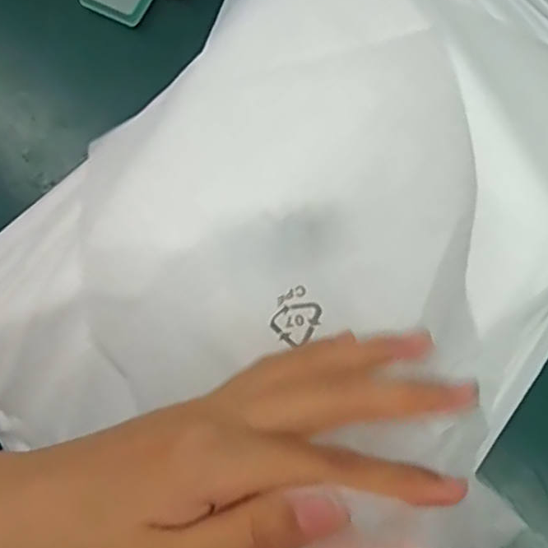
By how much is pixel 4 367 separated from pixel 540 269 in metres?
0.28

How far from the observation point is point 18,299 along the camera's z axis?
1.115 ft

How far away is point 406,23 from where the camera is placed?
32.8 centimetres

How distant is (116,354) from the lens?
294 mm

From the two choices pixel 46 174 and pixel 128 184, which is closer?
pixel 128 184

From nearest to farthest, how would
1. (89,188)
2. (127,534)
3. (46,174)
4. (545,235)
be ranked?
(127,534) < (545,235) < (89,188) < (46,174)

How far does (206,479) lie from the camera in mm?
192

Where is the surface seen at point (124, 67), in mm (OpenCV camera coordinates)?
(-93, -129, 415)

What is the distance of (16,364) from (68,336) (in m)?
0.04

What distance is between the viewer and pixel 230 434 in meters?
0.20

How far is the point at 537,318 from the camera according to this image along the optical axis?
0.33m

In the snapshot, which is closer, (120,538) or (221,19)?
(120,538)

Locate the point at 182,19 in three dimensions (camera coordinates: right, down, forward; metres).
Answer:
(-0.057, -0.160, 0.416)

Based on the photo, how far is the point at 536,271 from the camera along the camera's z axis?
31.0 centimetres

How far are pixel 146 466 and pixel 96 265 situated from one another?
0.498 ft

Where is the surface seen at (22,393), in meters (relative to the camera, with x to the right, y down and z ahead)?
(-0.131, 0.063, 0.344)

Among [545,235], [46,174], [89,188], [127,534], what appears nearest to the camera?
[127,534]

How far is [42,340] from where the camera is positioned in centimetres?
33.3

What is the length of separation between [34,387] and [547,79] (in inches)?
12.24

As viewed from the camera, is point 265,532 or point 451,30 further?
point 451,30

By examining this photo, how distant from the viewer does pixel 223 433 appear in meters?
0.20

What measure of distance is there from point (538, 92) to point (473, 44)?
42mm

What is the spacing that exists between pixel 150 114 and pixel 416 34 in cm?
14.6
